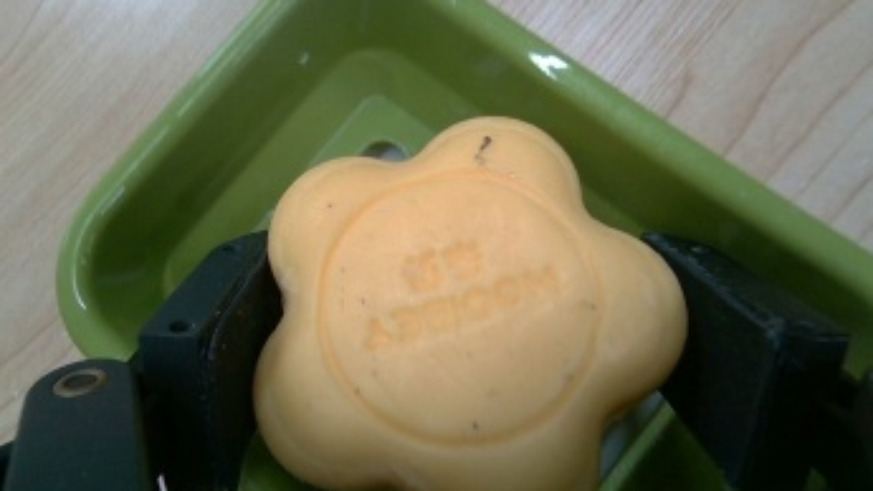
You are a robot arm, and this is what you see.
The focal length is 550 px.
Can you tell how far the flower-shaped yellow soap bar at pixel 482,330 is from the camera? I need it in cm. Tell me briefly.
5.7 centimeters from the camera.

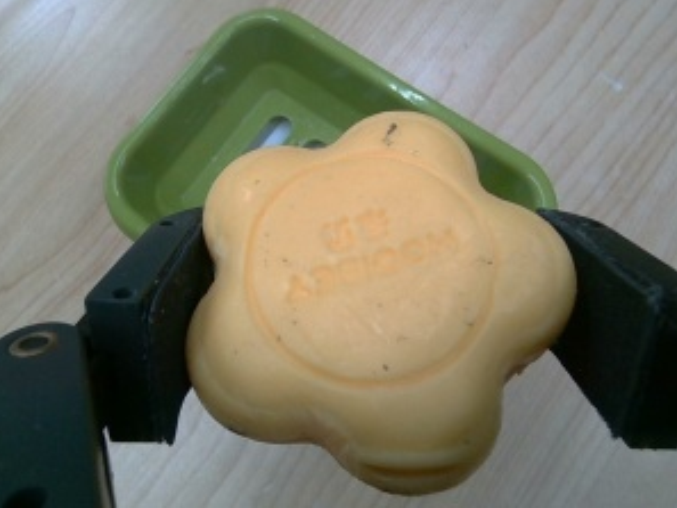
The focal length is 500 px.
Can you tell how far the flower-shaped yellow soap bar at pixel 390,297 is from the camera? I need it in cm. Tell me briefly.
5.8 centimeters from the camera.

